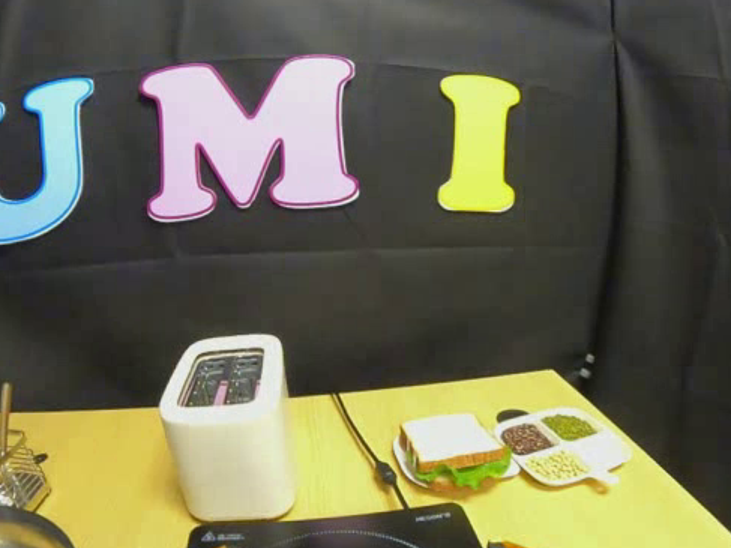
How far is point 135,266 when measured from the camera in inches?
30.77

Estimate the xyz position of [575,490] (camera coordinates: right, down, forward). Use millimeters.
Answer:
(249, 276, 472)

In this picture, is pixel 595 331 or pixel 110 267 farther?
pixel 595 331

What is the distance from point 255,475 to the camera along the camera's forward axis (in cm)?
44.9

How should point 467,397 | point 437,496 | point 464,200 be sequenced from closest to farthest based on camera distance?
point 437,496
point 467,397
point 464,200

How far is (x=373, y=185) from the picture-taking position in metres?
0.867

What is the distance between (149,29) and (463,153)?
0.645 metres

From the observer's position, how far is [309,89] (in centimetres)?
79.9

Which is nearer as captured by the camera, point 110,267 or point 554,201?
point 110,267

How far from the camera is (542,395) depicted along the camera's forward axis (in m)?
0.724

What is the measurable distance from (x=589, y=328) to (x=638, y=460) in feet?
1.916

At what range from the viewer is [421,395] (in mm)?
760

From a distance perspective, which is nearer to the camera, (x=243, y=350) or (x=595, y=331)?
(x=243, y=350)

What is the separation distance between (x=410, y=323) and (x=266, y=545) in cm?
62.0

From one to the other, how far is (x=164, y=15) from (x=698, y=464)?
1.425 meters

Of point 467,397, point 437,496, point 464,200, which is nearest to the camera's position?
point 437,496

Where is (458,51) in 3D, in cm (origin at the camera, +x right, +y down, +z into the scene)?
(18.1, -50.7, 85.6)

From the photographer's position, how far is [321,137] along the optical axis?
82.4cm

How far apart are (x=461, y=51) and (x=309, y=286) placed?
605mm

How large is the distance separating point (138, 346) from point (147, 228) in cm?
24.2

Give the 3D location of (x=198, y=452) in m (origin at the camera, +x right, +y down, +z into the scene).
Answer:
(-0.168, 0.197, 0.432)

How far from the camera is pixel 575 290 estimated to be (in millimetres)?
1024

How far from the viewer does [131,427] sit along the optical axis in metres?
0.680
